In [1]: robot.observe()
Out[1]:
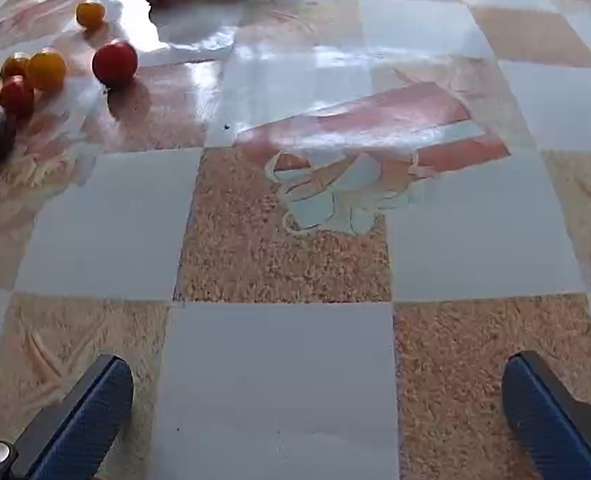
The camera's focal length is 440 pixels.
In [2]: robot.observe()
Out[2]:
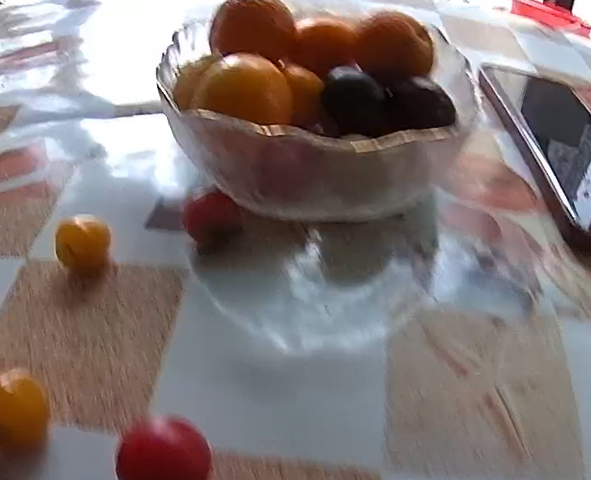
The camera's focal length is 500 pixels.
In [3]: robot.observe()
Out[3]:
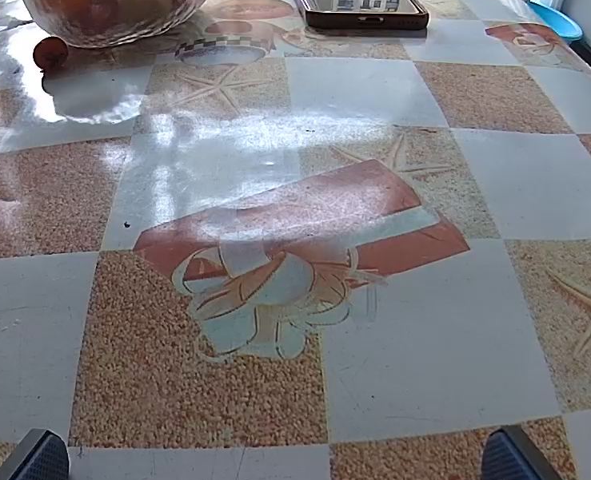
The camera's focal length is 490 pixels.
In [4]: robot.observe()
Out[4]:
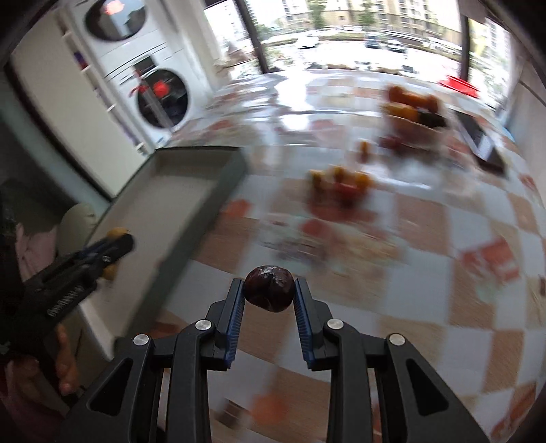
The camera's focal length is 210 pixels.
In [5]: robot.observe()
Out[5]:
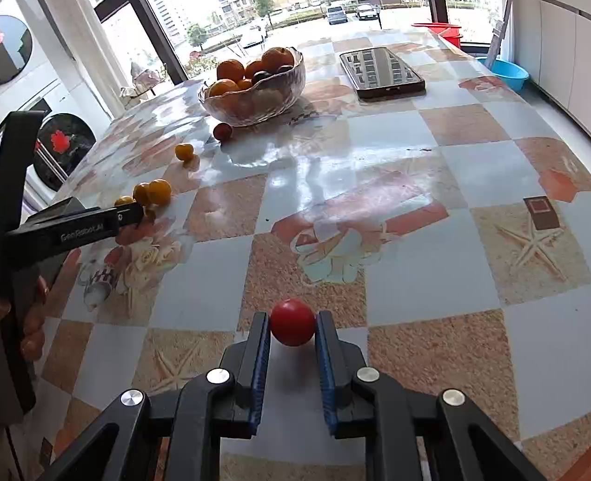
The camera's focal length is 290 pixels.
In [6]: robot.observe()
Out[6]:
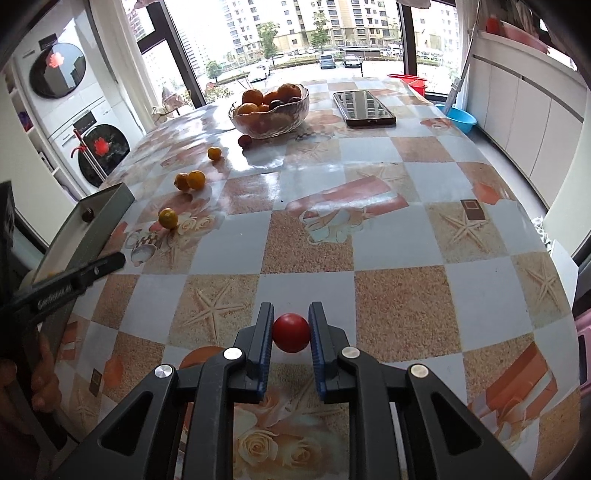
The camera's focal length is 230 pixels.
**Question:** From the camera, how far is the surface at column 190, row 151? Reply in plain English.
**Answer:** Its depth is about 0.350 m.

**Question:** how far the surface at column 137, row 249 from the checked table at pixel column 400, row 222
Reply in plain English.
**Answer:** Close to 0.265 m.

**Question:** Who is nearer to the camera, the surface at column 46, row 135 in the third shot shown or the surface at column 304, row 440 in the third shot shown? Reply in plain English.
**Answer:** The surface at column 304, row 440 in the third shot shown, it seems.

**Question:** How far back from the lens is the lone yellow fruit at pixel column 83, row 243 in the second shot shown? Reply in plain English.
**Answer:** That's 0.156 m.

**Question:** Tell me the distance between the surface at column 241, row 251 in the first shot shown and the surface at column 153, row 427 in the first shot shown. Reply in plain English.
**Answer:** approx 0.060 m

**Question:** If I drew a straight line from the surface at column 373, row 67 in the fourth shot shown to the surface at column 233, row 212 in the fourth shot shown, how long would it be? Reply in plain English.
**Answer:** My estimate is 1.874 m.

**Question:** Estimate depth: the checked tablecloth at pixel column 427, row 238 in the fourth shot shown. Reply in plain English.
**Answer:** 0.156 m or so.

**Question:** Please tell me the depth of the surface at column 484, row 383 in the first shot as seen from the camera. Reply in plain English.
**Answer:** 0.109 m.

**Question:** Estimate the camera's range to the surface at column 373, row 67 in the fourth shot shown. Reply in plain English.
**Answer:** I'd say 1.164 m.

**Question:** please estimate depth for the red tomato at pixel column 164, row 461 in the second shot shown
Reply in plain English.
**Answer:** It's about 0.099 m away.

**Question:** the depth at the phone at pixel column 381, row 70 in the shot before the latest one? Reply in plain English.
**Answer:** Approximately 0.276 m.

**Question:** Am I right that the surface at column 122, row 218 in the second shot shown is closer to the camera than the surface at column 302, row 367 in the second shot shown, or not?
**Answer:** No.

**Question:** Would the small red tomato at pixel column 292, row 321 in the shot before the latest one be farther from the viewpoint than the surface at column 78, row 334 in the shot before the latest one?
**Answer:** No.

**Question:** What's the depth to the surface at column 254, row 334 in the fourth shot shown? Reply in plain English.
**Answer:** I'd say 0.159 m.

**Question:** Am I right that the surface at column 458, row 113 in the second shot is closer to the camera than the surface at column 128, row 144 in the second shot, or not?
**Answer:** Yes.

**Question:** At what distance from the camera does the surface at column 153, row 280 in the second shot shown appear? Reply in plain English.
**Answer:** Roughly 0.163 m.

